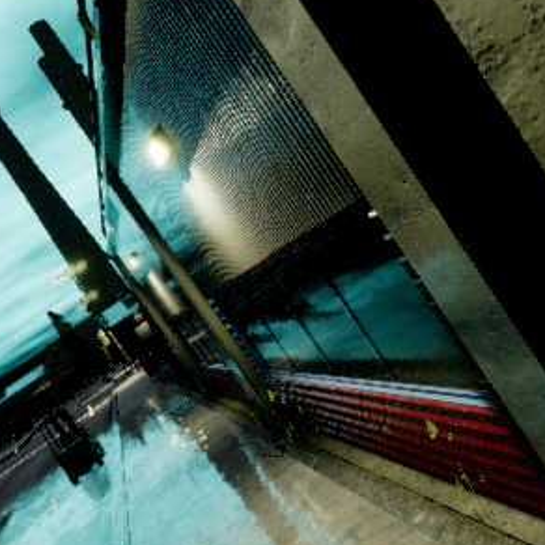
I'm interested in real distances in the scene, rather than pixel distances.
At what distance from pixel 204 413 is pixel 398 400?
10764 millimetres

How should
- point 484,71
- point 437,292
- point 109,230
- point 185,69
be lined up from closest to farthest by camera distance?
point 484,71, point 437,292, point 185,69, point 109,230

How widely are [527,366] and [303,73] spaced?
177cm

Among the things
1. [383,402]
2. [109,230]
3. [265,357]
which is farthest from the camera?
[109,230]

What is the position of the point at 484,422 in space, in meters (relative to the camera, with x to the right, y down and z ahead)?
(1.44, 1.02, 3.98)

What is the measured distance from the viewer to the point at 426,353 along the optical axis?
174 inches

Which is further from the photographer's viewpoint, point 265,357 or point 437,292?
point 265,357

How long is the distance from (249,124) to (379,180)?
68.0 inches

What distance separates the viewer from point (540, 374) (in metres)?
2.71

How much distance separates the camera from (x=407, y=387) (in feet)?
16.2

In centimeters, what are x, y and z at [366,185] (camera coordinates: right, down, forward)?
(49, -44, 303)

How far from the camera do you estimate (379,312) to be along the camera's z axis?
470cm

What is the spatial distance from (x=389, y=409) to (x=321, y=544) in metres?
1.40

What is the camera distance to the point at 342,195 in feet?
12.4

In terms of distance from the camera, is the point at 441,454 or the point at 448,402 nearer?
the point at 448,402

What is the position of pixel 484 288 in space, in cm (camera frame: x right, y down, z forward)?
(97, 7, 268)

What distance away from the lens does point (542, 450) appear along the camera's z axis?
3.11m

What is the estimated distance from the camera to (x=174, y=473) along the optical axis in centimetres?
1155

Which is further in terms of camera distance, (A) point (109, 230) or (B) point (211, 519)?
(A) point (109, 230)

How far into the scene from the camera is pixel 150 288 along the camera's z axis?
15.8m

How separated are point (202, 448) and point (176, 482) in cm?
115

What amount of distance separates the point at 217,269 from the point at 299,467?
277cm

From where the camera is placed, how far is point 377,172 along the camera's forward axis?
9.40 ft
